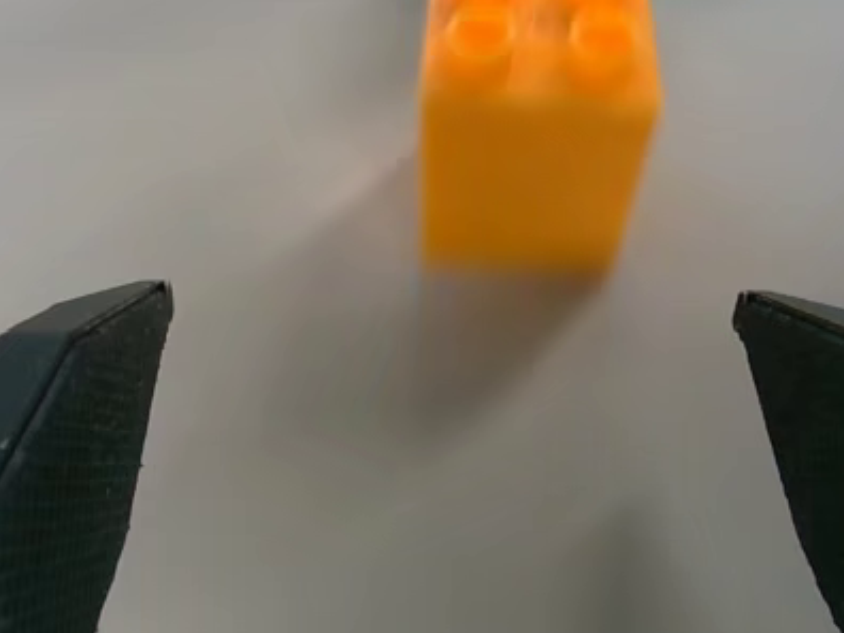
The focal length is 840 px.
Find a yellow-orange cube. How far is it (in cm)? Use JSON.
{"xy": [540, 84], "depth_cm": 11.3}
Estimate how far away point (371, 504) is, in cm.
11.5
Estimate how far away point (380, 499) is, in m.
0.116
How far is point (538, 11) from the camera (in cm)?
12.2
